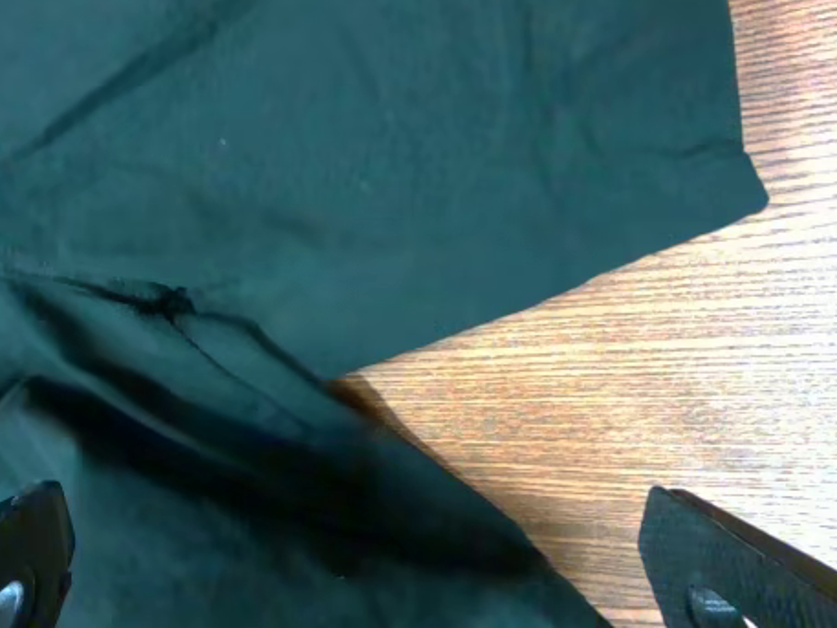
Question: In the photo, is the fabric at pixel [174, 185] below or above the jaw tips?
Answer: above

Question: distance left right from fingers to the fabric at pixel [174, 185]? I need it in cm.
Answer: 7.6 centimeters to the left

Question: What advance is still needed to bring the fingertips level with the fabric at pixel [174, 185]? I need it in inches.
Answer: ~6.1 inches

